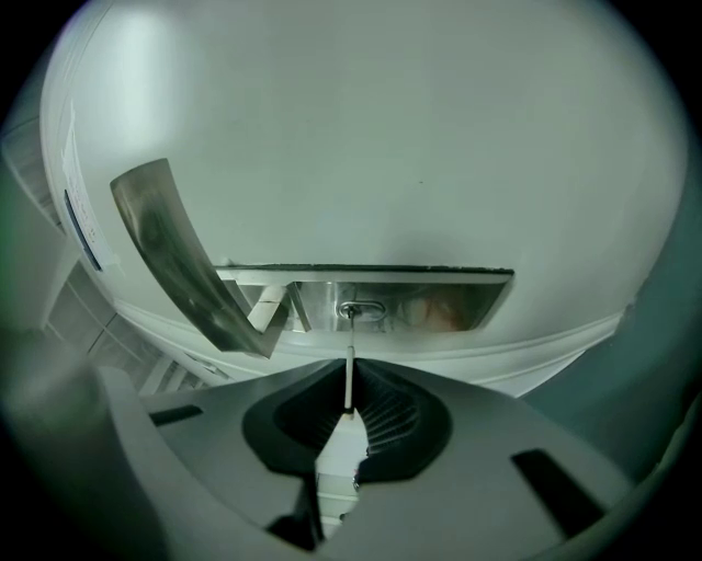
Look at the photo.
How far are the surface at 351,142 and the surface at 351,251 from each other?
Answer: 2.6 inches
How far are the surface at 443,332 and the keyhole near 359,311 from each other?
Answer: 3.8 inches
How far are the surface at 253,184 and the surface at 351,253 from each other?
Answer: 3.1 inches
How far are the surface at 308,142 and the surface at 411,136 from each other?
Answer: 2.2 inches
